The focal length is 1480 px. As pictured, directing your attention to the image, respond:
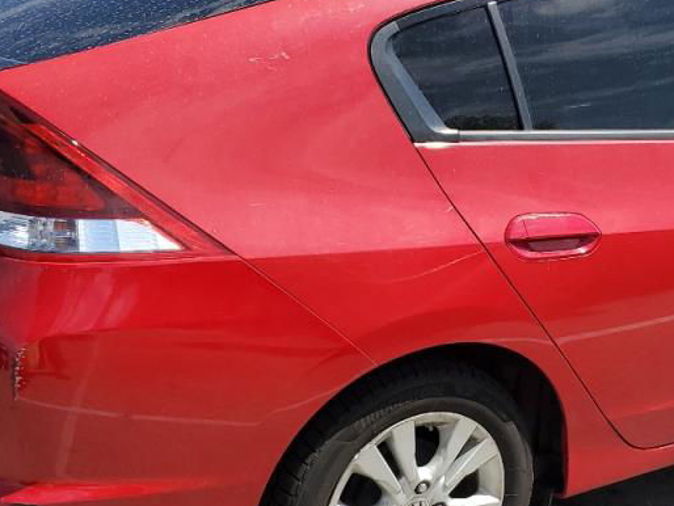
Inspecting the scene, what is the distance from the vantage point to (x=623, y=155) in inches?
138

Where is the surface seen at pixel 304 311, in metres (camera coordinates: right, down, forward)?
(-0.06, 0.12, 3.03)

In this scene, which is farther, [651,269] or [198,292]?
[651,269]

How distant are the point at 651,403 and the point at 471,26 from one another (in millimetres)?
1060

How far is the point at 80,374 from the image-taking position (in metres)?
2.91

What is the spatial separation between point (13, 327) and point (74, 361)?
129 mm

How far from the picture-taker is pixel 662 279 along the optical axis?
352 cm

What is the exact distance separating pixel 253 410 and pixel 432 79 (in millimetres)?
844

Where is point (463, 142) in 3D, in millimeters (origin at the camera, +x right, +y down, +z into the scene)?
(281, -247, 3281)

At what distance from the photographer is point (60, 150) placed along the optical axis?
2934mm

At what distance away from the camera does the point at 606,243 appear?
11.2 ft

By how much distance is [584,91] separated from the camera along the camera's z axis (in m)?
3.50

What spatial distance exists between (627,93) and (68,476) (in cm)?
159

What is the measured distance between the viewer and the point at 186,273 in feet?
9.64

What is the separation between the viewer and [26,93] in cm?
300

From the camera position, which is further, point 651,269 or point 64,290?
point 651,269

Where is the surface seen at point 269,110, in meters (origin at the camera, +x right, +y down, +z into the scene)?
(-0.14, -0.30, 3.10)

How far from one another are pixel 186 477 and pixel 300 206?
60cm

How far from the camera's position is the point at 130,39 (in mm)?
3168

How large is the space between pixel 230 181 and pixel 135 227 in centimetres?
22
